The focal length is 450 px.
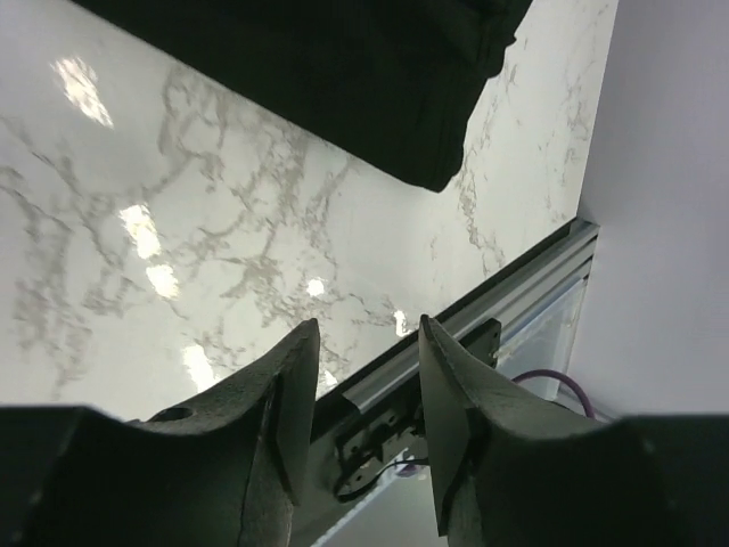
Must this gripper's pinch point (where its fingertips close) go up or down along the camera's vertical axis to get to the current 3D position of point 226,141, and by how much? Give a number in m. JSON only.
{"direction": "up", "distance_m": 0.077}

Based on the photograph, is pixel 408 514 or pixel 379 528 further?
pixel 408 514

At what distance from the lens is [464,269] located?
371mm

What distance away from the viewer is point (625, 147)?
0.47m

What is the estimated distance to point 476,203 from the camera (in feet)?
1.13

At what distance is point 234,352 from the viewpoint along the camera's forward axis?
243 millimetres

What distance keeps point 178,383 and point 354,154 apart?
14.9 centimetres

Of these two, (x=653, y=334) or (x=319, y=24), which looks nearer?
(x=319, y=24)

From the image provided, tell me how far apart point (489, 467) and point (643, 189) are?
0.52 m

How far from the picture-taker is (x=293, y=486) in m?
0.10

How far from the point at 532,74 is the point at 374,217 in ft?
0.56

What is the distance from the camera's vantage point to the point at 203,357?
0.757 feet

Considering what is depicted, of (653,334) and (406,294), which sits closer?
(406,294)

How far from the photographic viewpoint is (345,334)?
0.30 m

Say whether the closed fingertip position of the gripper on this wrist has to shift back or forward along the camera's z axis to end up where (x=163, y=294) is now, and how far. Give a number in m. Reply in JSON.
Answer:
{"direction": "forward", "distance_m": 0.053}

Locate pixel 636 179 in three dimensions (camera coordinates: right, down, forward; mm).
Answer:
(290, -105, 484)

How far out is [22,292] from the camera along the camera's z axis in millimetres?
165

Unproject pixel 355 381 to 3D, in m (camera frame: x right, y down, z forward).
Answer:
(-0.011, 0.080, 0.338)

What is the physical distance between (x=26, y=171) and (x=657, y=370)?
0.65 m

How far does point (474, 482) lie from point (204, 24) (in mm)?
172

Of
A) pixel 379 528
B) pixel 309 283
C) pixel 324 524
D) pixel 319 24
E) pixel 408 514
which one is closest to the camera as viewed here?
pixel 319 24

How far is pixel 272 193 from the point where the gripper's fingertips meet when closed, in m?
0.10

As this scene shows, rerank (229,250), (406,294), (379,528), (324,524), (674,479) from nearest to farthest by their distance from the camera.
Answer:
(674,479)
(229,250)
(406,294)
(324,524)
(379,528)

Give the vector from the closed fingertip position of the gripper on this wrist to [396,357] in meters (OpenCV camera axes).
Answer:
(0.023, 0.047, 0.212)

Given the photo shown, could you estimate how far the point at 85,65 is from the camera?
0.15 meters

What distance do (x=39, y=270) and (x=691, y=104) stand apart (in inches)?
20.41

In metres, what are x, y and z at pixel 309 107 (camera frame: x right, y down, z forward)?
(-0.029, -0.078, 0.206)
